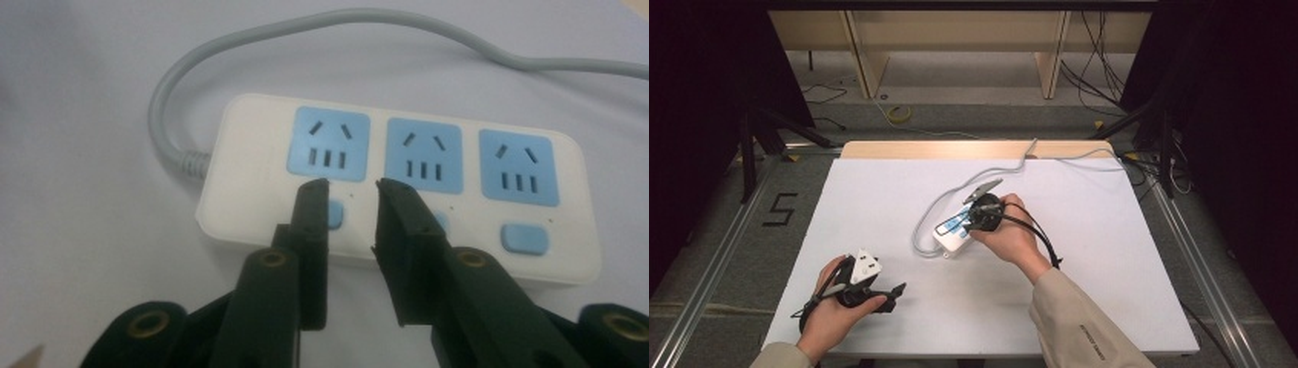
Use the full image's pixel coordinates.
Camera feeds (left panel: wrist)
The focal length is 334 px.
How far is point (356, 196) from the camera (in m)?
0.141
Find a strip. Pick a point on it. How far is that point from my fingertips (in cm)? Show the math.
Where the fingertips would meet: at (350, 203), depth ≈ 11.2 cm
Strip: at (253, 154), depth ≈ 14.7 cm
Forward = object depth − fingertip depth = 14.7 − 11.2 = 3.5 cm
Right of the fingertips ≈ -4.0 cm
Down from the fingertips ≈ -2.0 cm
Distance = √(forward² + right² + down²) = √(3.5² + (-4.0)² + (-2.0)²) = 5.7 cm
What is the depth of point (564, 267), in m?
0.134
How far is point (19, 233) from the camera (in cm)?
15.9
